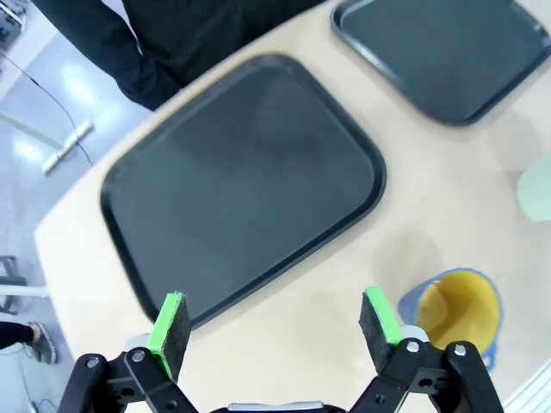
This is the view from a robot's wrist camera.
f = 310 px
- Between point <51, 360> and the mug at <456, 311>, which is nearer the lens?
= mug at <456, 311>
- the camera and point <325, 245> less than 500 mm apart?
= yes
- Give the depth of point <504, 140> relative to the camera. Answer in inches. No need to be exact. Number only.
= 12
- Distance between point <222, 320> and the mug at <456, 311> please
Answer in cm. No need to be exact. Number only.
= 26
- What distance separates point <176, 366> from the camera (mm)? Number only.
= 104
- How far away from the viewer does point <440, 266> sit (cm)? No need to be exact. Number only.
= 31
